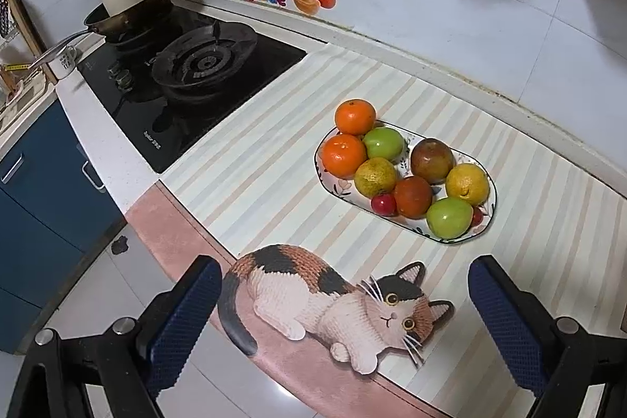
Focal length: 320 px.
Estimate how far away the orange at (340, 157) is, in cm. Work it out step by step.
Actual size ~ 6.3 cm
Edges: (328, 171), (357, 138)
Apparent size = sqrt((357 - 328)**2 + (171 - 138)**2) = 44 px
Distance = focal length * actual size / apparent size = 320 * 6.3 / 44 = 45.8 cm
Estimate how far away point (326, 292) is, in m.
0.390
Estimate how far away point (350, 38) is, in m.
0.657
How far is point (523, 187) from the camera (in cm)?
47.0
